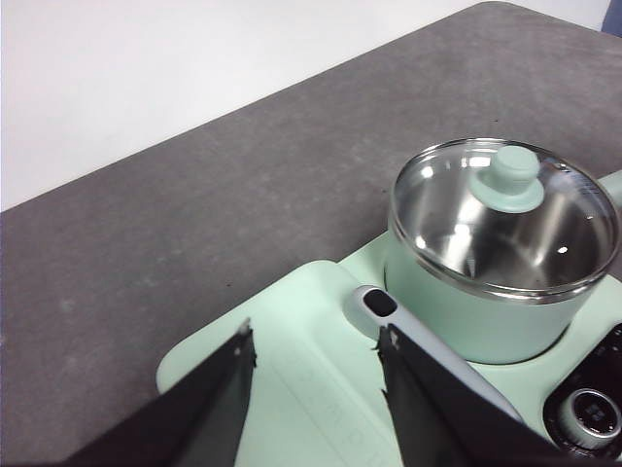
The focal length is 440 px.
Suppose the knob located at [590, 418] was accidentally set down in the lid's spot. To return it, should it go left or right in this view?
Right
Ranked by vertical place in the image, with rank 1 nearest the top edge, which of the lid or the knob has the higher-numbered rank?
The knob
If you stuck a marker halfway between the lid and the knob, which side of the marker would the lid be on, right or left?
Left
